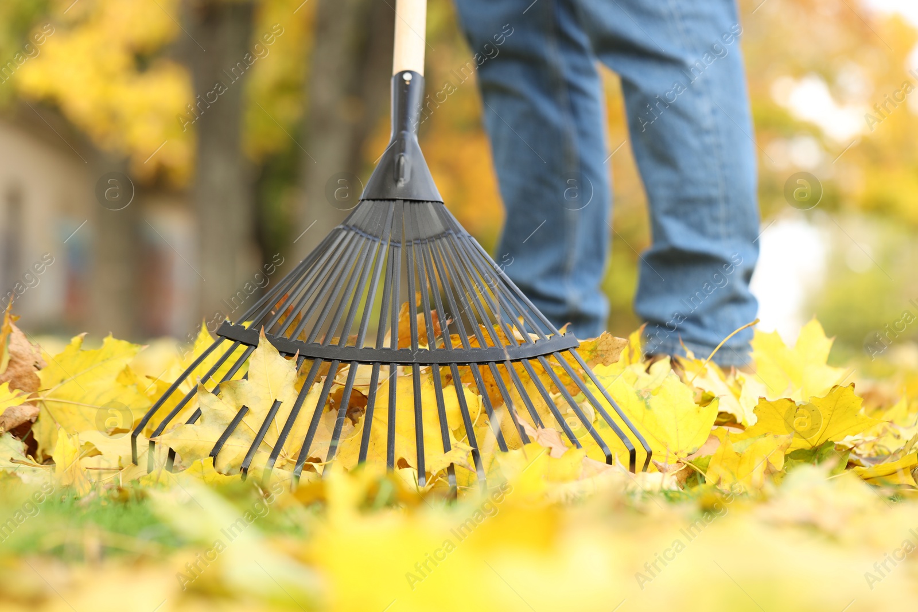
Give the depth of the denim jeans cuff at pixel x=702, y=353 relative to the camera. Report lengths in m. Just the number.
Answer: 1.66
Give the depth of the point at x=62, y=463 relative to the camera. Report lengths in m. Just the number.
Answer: 1.25
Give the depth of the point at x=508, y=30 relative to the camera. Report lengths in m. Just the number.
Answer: 1.99
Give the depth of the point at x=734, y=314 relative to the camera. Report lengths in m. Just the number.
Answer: 1.69
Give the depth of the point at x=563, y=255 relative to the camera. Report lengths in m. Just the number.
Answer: 2.00
